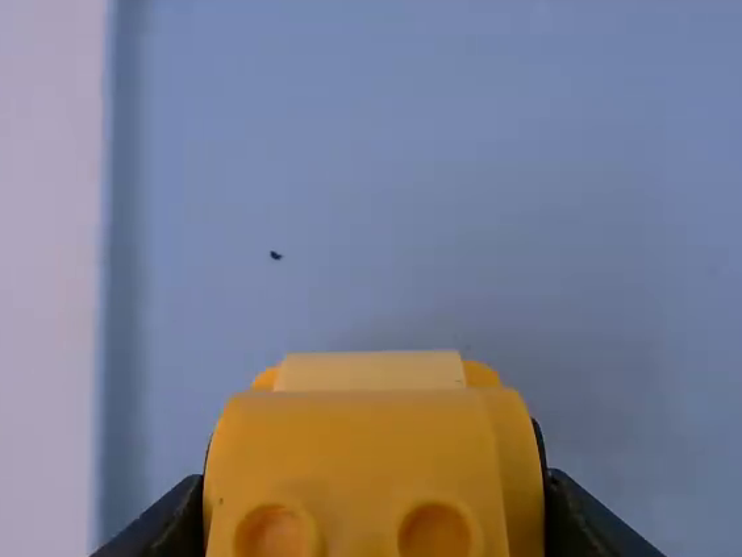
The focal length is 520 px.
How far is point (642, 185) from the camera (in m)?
0.15
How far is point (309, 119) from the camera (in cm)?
15.9
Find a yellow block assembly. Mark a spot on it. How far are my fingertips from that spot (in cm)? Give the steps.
Where the fingertips would meet: pixel (376, 503), depth ≈ 9.5 cm
Yellow block assembly: pixel (375, 485), depth ≈ 6.8 cm
Ahead = object depth − fingertip depth = 6.8 − 9.5 = -2.7 cm
Right of the fingertips ≈ 0.0 cm
Down from the fingertips ≈ -1.2 cm
Distance = √(ahead² + right² + down²) = √((-2.7)² + 0.0² + (-1.2)²) = 3.0 cm
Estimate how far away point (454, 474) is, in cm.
6.9
